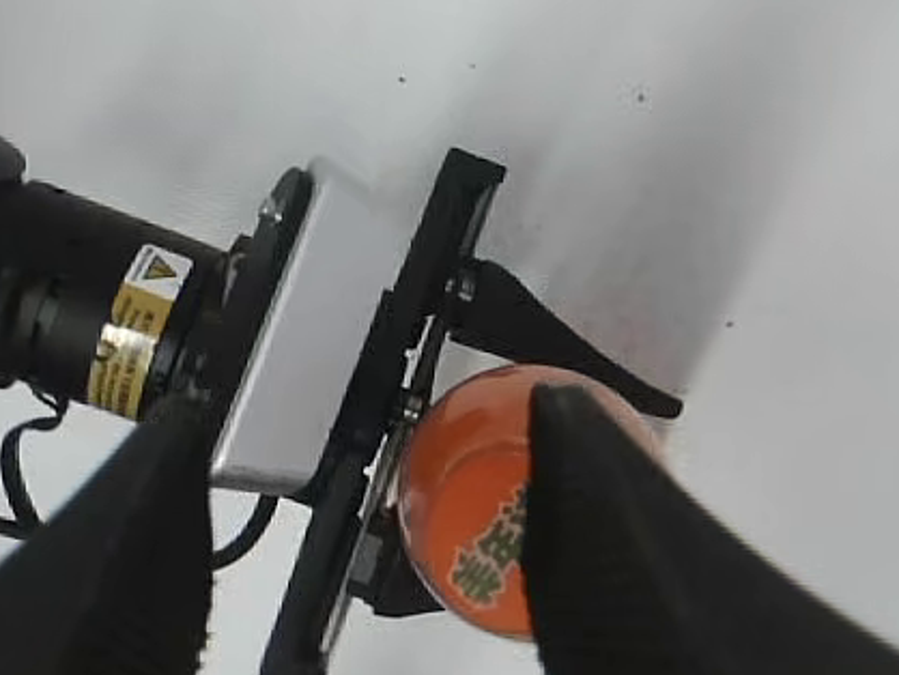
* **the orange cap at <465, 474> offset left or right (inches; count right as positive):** 0.7
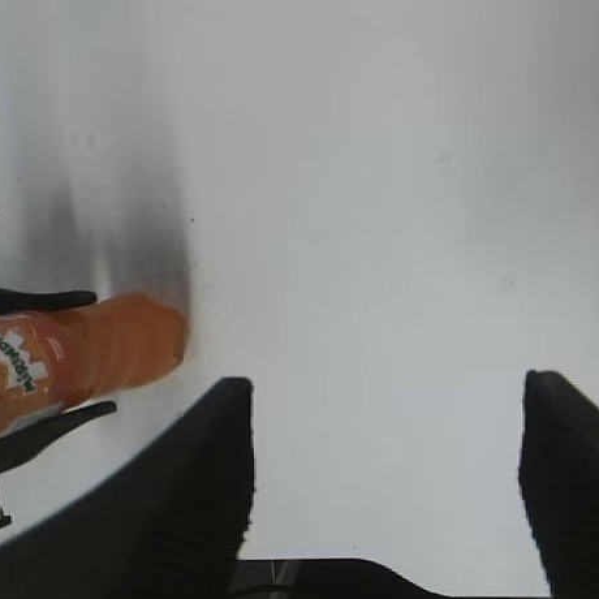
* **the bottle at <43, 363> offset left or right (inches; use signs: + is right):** -6.4
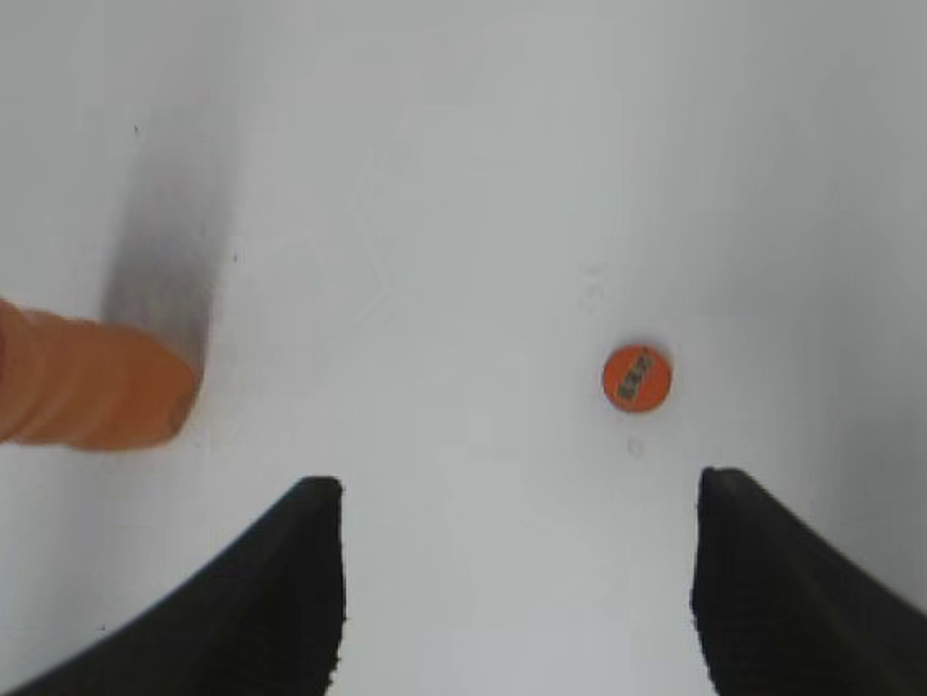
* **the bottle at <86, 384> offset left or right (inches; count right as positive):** -6.7
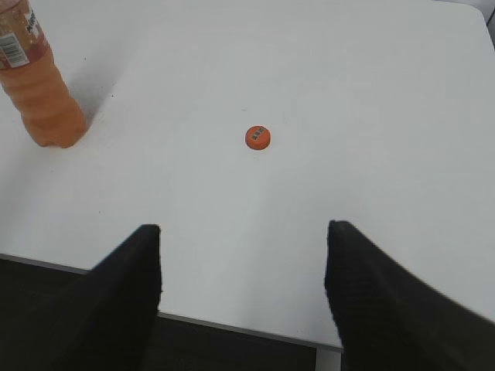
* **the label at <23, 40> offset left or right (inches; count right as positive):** -7.3
